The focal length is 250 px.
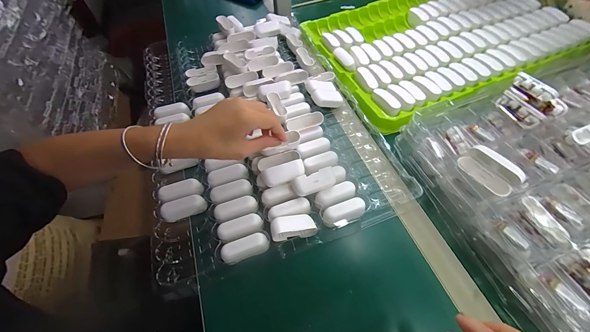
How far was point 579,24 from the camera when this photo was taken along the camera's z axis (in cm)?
55.6

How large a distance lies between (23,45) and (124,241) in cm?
55.7

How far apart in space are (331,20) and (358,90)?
28.2 cm

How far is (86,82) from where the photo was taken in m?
0.860

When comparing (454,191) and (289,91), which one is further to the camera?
(289,91)

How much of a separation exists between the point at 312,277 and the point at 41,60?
87.5 cm

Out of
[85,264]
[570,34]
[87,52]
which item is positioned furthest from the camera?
[87,52]

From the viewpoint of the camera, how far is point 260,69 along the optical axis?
19.98 inches

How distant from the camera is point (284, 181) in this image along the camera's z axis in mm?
372

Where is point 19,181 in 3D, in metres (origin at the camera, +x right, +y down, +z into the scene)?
(-0.289, 0.017, 0.260)

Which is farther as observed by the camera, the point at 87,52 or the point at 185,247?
the point at 87,52

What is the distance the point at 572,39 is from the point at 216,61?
0.773m

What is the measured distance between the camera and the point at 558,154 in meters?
0.369

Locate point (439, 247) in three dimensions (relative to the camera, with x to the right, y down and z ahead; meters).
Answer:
(0.204, 0.114, 0.350)

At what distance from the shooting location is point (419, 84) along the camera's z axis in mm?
487

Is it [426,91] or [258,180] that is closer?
[258,180]

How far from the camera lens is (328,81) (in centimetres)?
50.6

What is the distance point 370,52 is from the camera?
1.786 ft

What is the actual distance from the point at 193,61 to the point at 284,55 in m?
0.217

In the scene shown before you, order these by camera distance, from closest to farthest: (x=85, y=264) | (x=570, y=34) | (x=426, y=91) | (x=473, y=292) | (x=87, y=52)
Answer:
(x=473, y=292), (x=426, y=91), (x=570, y=34), (x=85, y=264), (x=87, y=52)

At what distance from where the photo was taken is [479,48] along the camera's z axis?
21.03 inches

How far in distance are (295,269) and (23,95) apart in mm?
769

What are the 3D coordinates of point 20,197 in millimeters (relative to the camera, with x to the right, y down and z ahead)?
(-284, 32, 257)
